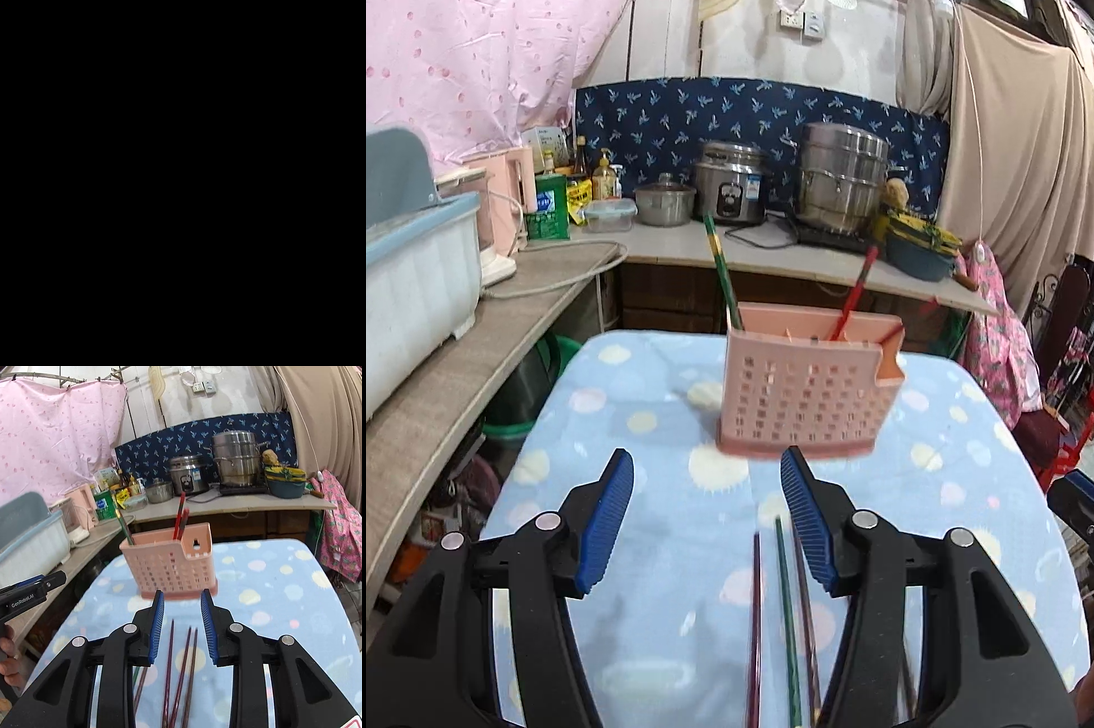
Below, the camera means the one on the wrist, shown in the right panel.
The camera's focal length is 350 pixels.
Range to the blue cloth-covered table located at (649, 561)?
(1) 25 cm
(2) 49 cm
(1)

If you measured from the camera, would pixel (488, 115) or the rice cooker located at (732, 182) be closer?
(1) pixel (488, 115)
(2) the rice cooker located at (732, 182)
(1)

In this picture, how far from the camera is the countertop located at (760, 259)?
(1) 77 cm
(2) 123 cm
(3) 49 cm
(1)

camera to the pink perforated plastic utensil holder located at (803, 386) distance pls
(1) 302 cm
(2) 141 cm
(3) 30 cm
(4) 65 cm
(3)

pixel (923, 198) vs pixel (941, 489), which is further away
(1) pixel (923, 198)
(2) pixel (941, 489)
(1)

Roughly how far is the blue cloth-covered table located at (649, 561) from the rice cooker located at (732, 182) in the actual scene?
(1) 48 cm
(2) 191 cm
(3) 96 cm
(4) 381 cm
(3)

